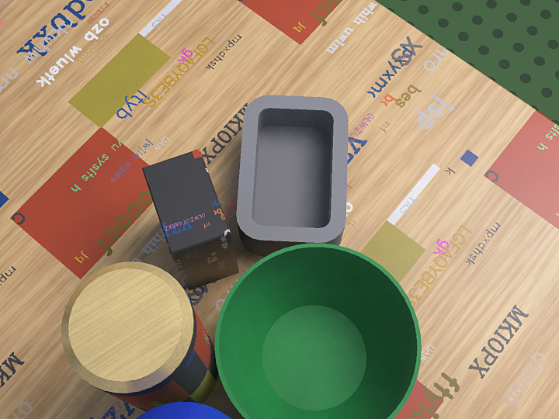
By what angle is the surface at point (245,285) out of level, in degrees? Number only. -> 81
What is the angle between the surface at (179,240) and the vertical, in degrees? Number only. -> 90
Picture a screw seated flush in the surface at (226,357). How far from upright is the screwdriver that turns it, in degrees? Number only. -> 76
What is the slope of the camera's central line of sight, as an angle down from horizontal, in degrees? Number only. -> 71
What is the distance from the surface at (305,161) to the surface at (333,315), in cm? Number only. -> 9.5
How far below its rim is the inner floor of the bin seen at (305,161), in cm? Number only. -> 2.4
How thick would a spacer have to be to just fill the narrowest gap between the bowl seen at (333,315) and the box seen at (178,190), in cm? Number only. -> 1.4
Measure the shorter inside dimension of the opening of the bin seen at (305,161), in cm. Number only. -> 4.4
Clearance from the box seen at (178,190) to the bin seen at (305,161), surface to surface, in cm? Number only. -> 0.7
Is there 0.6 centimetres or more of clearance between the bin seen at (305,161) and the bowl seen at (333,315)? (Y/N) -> Y
